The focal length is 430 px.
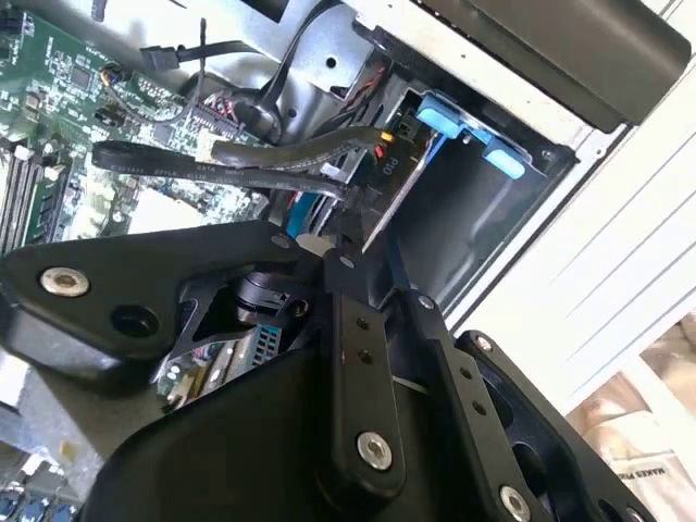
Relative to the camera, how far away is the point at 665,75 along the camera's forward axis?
141 mm

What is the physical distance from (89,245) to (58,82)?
275 mm

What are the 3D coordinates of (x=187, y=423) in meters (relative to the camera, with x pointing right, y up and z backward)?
(-0.023, -0.024, -0.062)

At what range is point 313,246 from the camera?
12.6 centimetres

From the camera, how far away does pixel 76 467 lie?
2.46 inches

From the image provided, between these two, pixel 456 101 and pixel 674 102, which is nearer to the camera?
pixel 456 101

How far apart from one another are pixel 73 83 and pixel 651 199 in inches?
17.11

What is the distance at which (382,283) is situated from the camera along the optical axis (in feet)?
0.423

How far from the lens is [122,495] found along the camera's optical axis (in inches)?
2.00

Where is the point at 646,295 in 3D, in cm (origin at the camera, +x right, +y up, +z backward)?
(27.3, -3.2, -38.9)

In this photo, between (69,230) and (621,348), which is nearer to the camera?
(69,230)

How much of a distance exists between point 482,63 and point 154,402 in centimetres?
13.5

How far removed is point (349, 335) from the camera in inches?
3.39

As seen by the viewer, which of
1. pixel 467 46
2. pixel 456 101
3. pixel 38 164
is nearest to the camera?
pixel 467 46

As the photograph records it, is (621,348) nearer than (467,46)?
No

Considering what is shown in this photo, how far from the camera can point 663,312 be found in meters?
0.399

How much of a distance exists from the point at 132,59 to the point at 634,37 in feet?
0.929

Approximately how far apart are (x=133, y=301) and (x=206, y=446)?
0.027m

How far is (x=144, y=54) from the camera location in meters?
0.243

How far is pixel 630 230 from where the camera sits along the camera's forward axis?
35.5cm

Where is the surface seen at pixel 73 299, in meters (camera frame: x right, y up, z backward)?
(-0.042, -0.006, -0.066)

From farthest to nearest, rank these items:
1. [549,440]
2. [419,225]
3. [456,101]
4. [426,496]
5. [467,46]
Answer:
[419,225]
[456,101]
[467,46]
[549,440]
[426,496]

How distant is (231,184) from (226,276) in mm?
59
